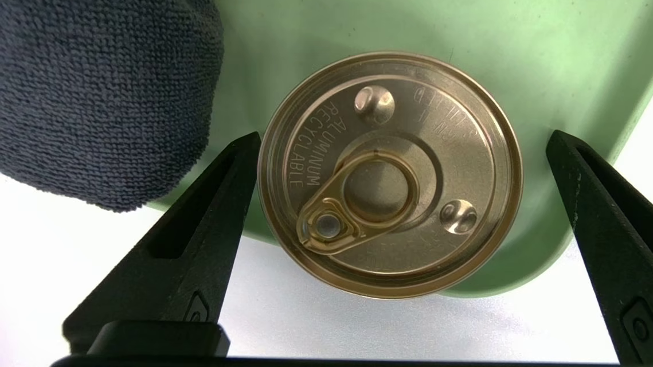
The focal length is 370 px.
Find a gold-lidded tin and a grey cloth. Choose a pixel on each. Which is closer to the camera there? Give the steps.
Gold-lidded tin: at (391, 165), depth ≈ 10.3 cm
Grey cloth: at (110, 24), depth ≈ 7.7 cm
Compare the depths: 7.7 < 10.3
Closer: grey cloth
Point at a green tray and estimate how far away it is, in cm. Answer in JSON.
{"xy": [562, 26], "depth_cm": 11.8}
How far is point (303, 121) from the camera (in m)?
0.10
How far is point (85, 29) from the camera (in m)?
0.07
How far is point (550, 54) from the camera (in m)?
0.12
